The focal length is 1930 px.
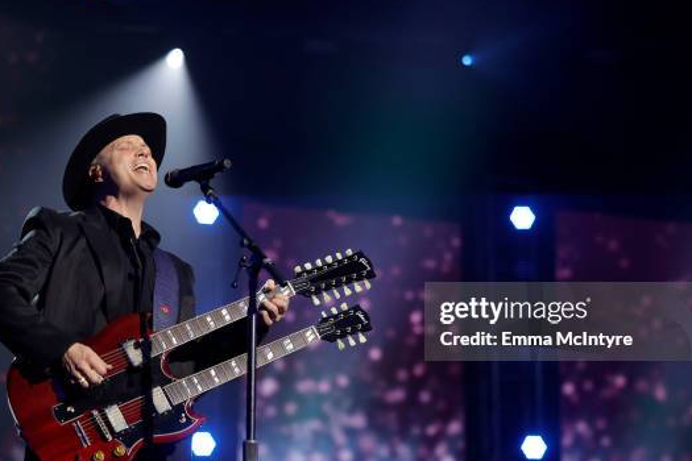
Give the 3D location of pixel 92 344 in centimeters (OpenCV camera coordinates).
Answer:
(-81, 37, 620)

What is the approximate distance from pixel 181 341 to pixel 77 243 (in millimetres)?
511

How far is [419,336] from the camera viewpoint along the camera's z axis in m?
10.1

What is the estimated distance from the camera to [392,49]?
420 inches

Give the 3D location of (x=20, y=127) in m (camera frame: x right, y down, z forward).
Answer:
(-1.66, -0.53, 9.87)

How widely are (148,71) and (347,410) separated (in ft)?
6.85

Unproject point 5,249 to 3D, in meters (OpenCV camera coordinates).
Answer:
(-1.70, 0.10, 9.63)

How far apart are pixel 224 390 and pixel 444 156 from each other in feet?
6.16

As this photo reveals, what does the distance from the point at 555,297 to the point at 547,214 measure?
48cm

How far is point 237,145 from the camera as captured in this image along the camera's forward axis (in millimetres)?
10244

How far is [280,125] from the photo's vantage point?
1035 centimetres

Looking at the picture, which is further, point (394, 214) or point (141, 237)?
point (394, 214)

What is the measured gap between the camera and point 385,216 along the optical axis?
33.9 feet

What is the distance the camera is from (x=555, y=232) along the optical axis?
1027cm

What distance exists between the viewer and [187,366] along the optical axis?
665 centimetres

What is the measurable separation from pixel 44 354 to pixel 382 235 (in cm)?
452

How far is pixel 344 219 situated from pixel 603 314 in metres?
1.45

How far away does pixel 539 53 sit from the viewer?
1072 centimetres

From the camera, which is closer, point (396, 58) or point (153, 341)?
point (153, 341)

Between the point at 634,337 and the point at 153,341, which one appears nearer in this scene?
the point at 153,341

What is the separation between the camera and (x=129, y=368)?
6.22 metres
